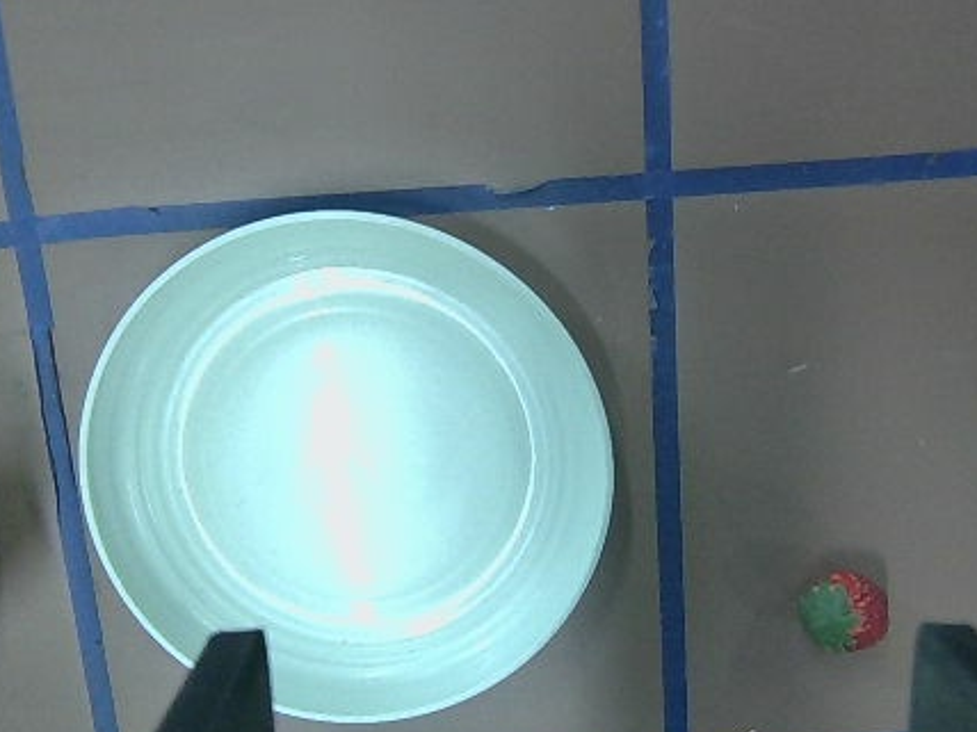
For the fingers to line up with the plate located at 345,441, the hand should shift 82 mm to the left.
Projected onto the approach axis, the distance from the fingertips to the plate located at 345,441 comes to 251 mm.
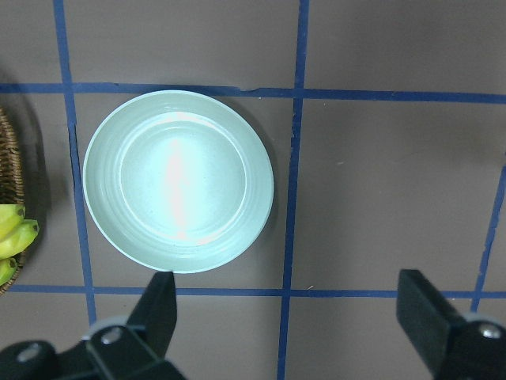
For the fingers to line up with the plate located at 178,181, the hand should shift 106 mm to the left.
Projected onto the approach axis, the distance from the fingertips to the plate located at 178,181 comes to 249 mm.
